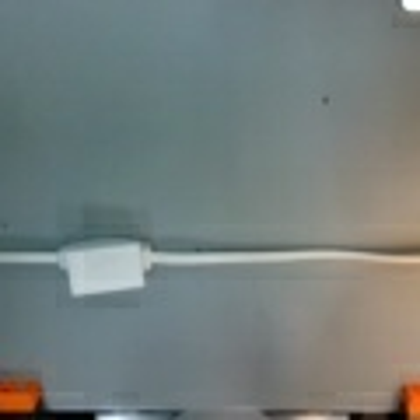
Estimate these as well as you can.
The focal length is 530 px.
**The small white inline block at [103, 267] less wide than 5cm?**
yes

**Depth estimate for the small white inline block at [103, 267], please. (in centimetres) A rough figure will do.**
It's 32cm away.

